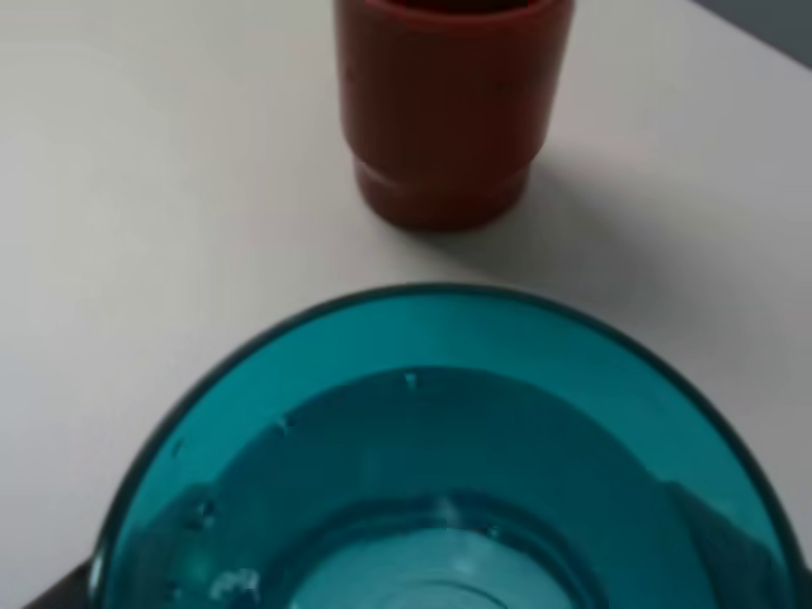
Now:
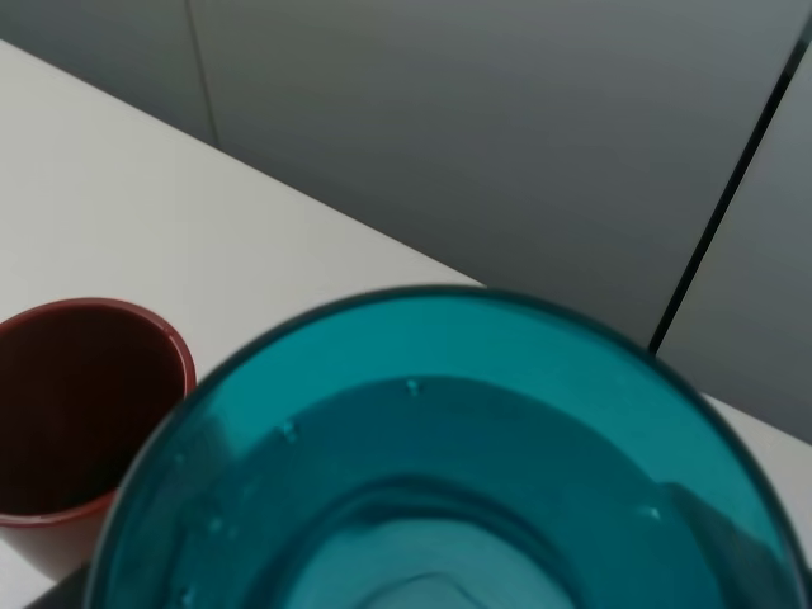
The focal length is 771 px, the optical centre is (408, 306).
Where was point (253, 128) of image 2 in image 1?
out of view
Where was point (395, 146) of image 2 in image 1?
out of view
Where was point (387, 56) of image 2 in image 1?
out of view
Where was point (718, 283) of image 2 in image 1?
out of view
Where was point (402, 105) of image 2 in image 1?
out of view
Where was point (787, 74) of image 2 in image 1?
out of view
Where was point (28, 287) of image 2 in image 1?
out of view
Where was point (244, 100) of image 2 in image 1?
out of view
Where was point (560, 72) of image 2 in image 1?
out of view
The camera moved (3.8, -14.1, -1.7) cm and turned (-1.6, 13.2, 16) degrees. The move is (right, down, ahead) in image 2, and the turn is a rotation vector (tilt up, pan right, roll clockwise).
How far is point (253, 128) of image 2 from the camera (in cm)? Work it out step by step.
Match in image 1: out of view, so can't triangulate
Depth by eye ≈ 59.6 cm
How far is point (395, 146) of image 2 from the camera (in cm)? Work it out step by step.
Match in image 1: out of view, so can't triangulate
Depth by eye ≈ 52.9 cm
